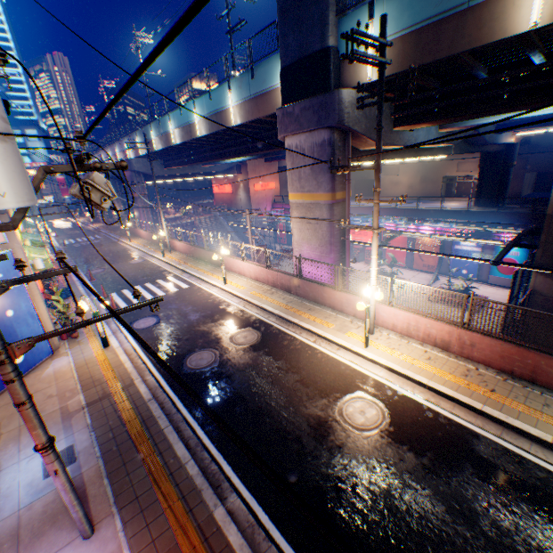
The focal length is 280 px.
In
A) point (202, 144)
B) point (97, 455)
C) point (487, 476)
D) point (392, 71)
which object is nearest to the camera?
point (487, 476)

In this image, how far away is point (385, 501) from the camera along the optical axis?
5.80 m

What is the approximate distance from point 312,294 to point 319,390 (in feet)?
19.5

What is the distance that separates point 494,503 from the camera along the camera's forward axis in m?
5.62

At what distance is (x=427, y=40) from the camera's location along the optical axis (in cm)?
967

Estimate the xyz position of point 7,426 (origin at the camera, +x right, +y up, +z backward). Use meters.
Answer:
(-7.83, -4.36, -8.25)

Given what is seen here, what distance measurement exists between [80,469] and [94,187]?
6.81 m

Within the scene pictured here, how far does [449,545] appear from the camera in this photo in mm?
5067

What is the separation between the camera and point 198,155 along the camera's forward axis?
30378 mm

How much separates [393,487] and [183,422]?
18.2 ft

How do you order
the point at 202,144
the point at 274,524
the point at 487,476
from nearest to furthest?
1. the point at 274,524
2. the point at 487,476
3. the point at 202,144

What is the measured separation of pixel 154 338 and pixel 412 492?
10.8m

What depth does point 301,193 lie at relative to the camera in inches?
590

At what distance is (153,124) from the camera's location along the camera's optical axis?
28.4m

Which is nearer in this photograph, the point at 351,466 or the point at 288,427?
the point at 351,466

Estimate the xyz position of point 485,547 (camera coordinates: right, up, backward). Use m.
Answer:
(3.68, -4.77, -5.00)

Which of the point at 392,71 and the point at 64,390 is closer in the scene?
the point at 64,390

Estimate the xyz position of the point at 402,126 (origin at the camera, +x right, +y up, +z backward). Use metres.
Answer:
(6.29, 7.44, -14.25)

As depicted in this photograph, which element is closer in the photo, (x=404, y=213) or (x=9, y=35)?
(x=404, y=213)

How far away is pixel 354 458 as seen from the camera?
6727 millimetres

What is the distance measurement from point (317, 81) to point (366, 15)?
267 centimetres

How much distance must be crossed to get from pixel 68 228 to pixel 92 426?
184ft

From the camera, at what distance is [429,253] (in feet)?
60.6
